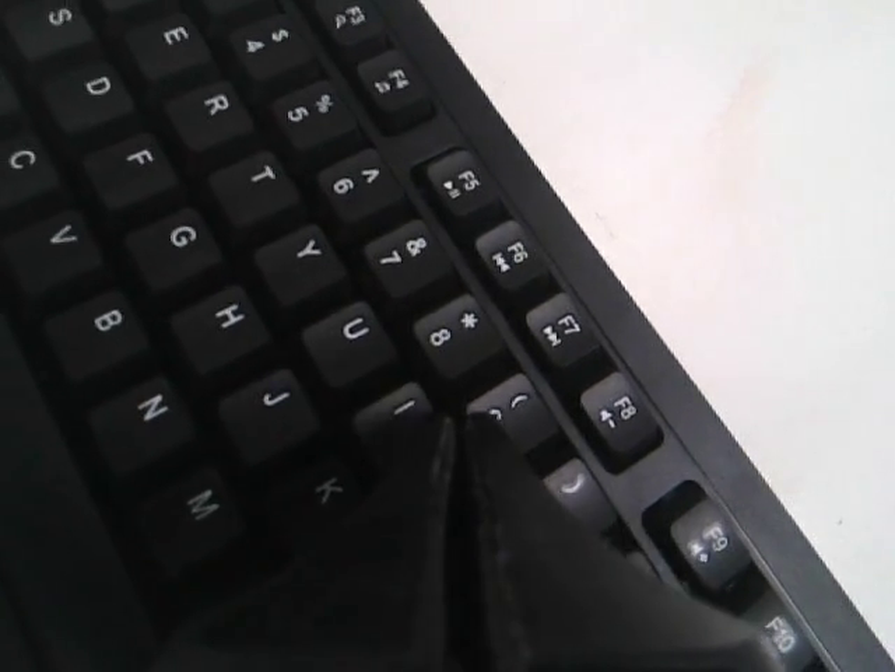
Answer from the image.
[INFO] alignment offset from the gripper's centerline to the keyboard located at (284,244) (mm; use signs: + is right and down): -33, -37
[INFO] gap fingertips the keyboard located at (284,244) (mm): 60
